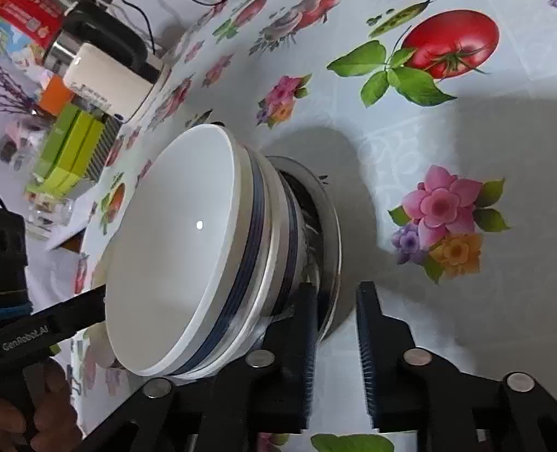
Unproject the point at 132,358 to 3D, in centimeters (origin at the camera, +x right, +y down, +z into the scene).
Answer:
(-6.4, 5.6, 12.7)

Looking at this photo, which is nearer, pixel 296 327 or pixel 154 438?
pixel 154 438

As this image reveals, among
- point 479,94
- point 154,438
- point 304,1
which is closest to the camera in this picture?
point 154,438

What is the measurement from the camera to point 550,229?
0.346 ft

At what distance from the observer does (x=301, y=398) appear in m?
0.070

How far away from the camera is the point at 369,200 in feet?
0.575

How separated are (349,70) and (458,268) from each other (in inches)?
6.46

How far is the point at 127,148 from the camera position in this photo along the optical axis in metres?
0.552

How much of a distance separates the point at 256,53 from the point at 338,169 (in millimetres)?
219

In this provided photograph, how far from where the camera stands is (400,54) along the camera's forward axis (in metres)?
0.193

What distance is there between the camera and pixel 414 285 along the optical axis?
14.3cm

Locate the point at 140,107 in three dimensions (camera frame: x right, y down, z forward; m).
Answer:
(-0.261, -0.210, 0.557)

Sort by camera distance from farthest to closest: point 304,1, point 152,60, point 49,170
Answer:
point 49,170
point 152,60
point 304,1

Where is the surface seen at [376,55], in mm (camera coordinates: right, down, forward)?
(66, -120, 208)

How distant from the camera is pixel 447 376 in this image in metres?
0.065

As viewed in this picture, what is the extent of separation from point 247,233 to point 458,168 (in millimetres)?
107

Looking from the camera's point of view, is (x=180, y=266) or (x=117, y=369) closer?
(x=180, y=266)

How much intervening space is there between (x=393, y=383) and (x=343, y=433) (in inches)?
3.80

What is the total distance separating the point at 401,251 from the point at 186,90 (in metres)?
0.407

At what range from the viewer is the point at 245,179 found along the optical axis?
0.111m

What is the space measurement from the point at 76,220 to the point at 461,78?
83.0 cm

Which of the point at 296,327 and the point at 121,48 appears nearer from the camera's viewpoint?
the point at 296,327

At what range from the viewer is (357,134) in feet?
0.647
